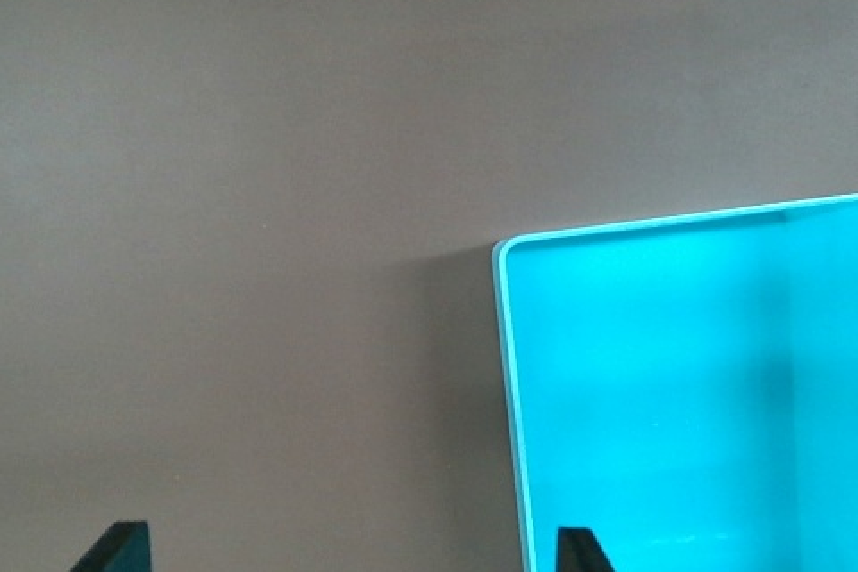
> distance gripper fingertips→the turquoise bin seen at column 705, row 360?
Roughly 0.433 metres.
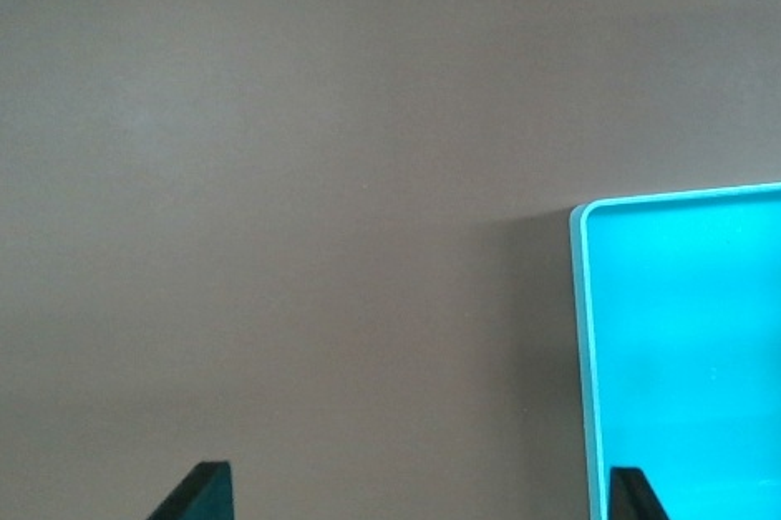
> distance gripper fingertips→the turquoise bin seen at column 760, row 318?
Roughly 0.450 metres.
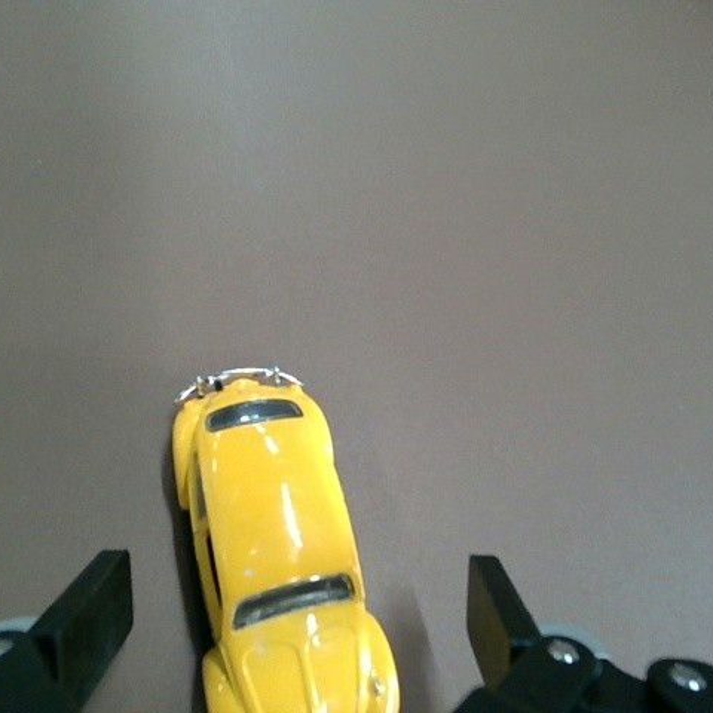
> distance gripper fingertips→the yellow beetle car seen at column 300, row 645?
Roughly 0.028 metres.
